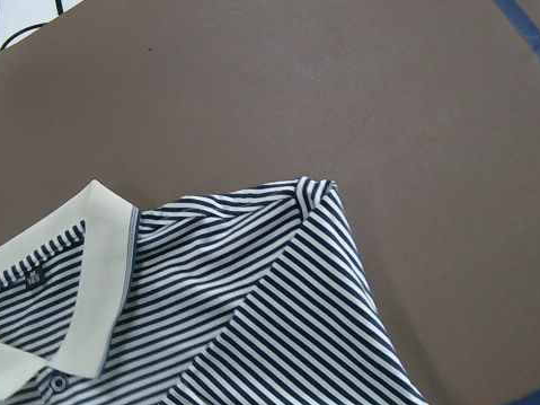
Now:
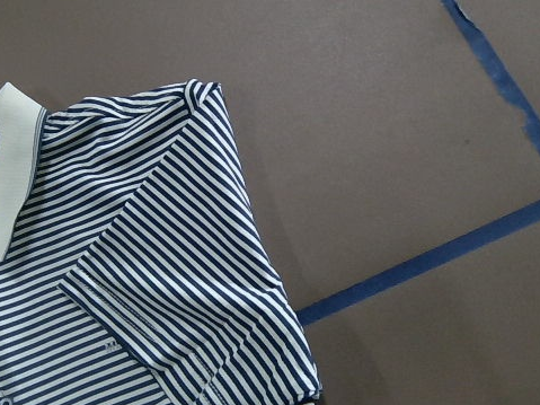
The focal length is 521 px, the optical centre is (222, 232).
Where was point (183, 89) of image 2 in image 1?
[294, 188]
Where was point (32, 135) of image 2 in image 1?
[125, 237]
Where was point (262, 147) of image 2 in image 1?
[383, 248]
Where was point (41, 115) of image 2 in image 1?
[134, 215]
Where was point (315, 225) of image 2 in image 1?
[455, 335]
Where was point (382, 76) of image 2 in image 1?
[514, 173]
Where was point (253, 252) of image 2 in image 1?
[391, 368]
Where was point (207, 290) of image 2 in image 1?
out of view
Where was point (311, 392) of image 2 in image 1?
out of view
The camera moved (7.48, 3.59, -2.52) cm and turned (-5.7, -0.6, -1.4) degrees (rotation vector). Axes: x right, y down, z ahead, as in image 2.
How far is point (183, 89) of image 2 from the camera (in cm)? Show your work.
Match in image 1: (294, 188)
Lens distortion: small
With the camera's turn undone = (294, 188) rotated by (5.7, 0.6, 1.4) degrees = (302, 137)
Disparity in x = 302 − 183 = 119 px
Pixels from centre = 302 − 222 = 80 px
Depth = (focal length × move right − pixels from centre × move ahead) / disparity = (521 × 7.48 − 80 × (-2.52)) / 119 = (3897.08 − (-201.6)) / 119 = 4098.68 / 119 = 34.4 cm
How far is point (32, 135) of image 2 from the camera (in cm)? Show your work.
Match in image 1: (125, 237)
Lens distortion: small
With the camera's turn undone = (125, 237) rotated by (5.7, 0.6, 1.4) degrees = (131, 183)
Disparity in x = 131 − 32 = 99 px
Pixels from centre = 131 − 222 = -91 px
Depth = (focal length × move right − pixels from centre × move ahead) / disparity = (521 × 7.48 − (-91) × (-2.52)) / 99 = (3897.08 − 229.32) / 99 = 3667.76 / 99 = 37.0 cm
